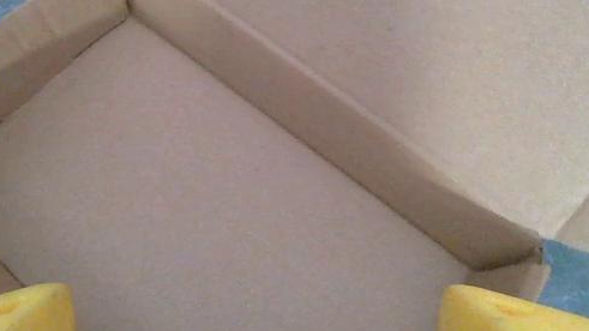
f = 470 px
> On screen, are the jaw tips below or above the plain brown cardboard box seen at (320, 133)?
Below.
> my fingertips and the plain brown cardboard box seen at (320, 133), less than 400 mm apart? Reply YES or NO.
YES.
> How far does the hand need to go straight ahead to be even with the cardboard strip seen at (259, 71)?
185 mm.
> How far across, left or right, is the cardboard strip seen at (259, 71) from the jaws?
2 mm to the right.
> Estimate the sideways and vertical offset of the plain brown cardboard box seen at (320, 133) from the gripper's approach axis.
36 mm to the right, 45 mm down.
